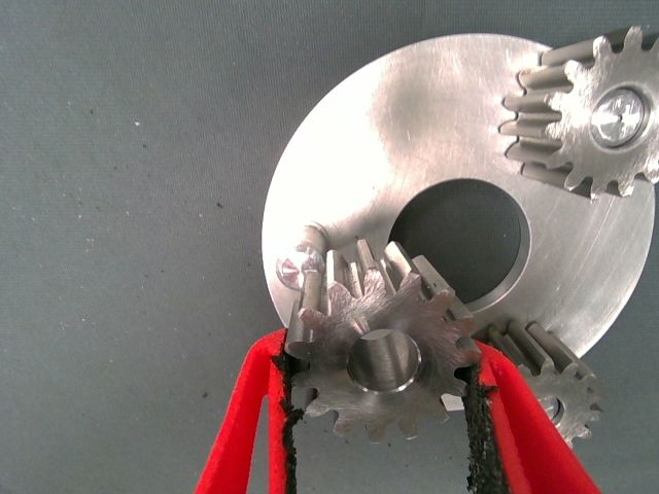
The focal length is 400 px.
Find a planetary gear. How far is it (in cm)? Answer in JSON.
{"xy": [351, 337], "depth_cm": 8.2}
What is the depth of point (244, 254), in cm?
14.4
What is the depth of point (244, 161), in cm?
13.4
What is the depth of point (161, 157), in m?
0.133
